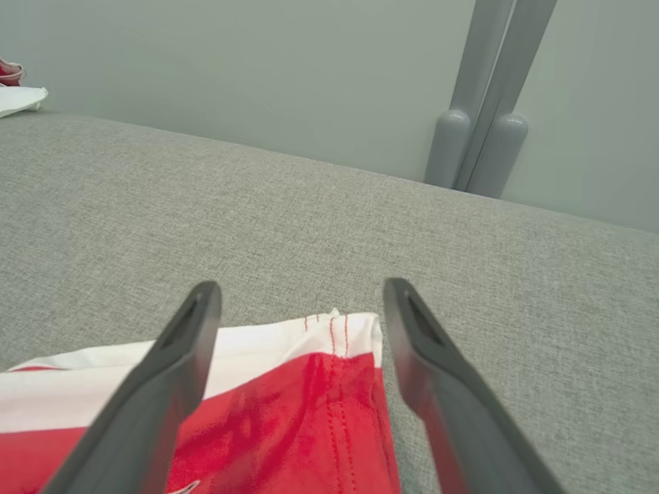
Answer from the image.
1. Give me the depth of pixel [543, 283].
8.5in
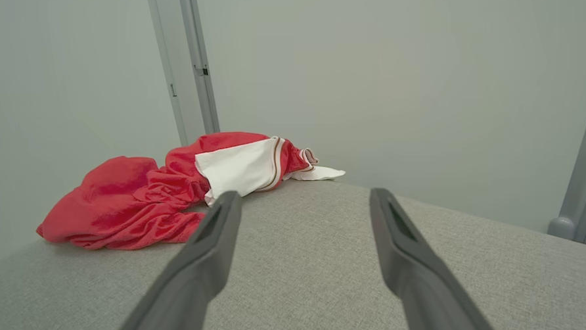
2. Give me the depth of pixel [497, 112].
24.0in
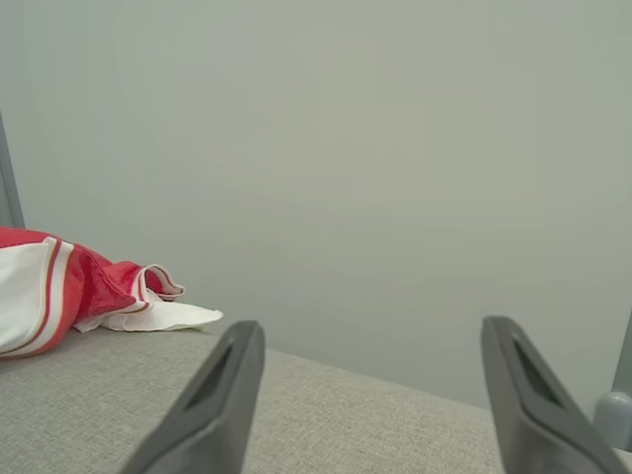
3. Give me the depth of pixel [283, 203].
28.5in
